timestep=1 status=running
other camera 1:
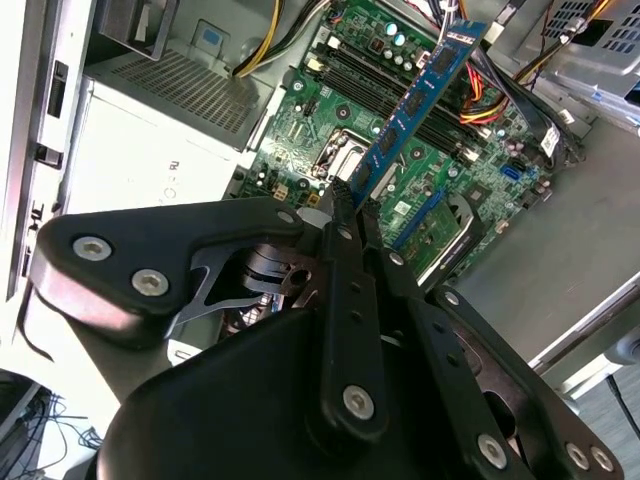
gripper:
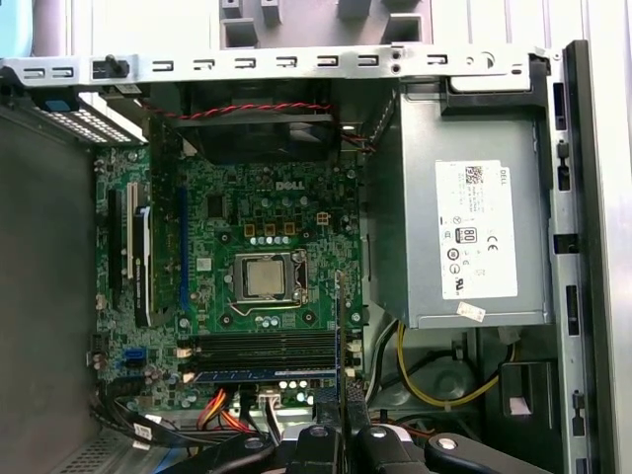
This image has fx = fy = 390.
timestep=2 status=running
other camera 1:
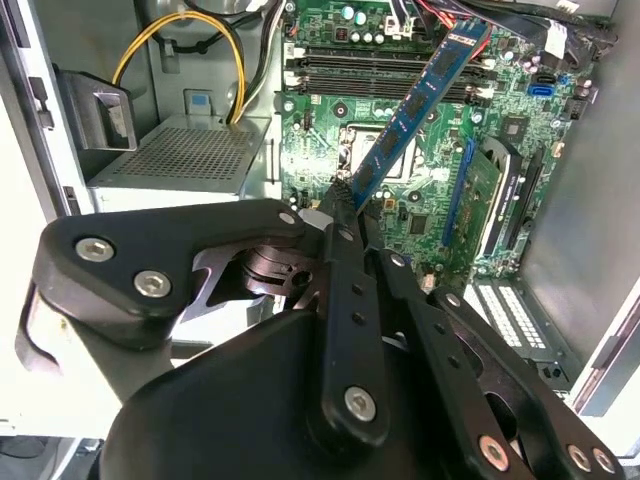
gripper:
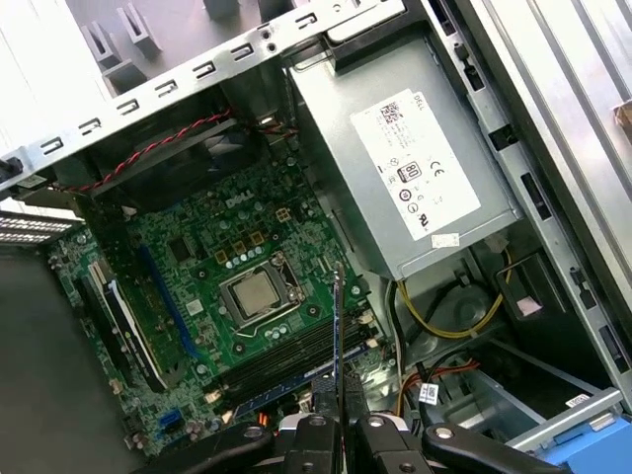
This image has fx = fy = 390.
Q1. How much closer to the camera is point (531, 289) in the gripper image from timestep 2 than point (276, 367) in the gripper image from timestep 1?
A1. 12.8 cm

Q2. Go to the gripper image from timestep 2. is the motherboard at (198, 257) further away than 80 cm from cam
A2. no

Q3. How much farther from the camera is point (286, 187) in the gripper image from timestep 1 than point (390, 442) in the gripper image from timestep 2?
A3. 26.5 cm

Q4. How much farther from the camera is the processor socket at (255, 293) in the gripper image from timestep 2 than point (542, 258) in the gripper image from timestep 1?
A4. 13.3 cm

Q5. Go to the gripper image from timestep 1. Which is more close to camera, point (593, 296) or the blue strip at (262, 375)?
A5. point (593, 296)

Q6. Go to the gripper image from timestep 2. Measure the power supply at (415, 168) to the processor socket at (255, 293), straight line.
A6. roughly 19.3 cm

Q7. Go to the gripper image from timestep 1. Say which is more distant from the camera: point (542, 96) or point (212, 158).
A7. point (212, 158)

